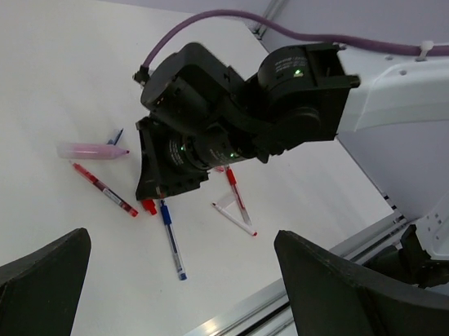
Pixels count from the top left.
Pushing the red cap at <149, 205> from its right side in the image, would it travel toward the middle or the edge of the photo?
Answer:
The edge
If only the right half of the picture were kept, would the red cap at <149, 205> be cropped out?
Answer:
Yes
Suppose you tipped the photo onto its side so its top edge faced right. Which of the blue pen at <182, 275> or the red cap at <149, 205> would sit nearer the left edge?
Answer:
The blue pen
